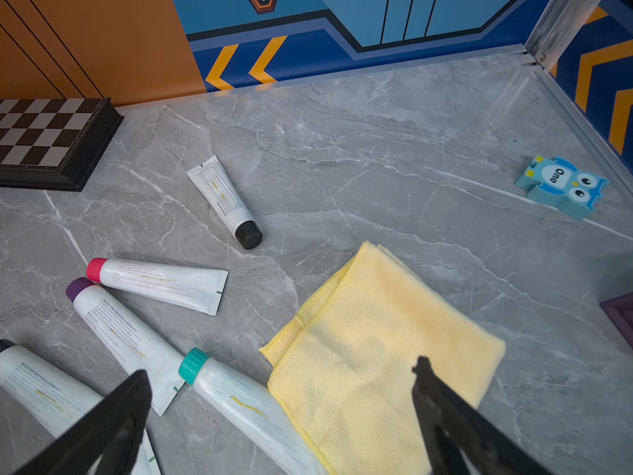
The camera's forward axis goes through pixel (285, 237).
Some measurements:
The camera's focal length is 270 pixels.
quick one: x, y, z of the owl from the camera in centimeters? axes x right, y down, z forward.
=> (31.3, -4.9, 29.6)
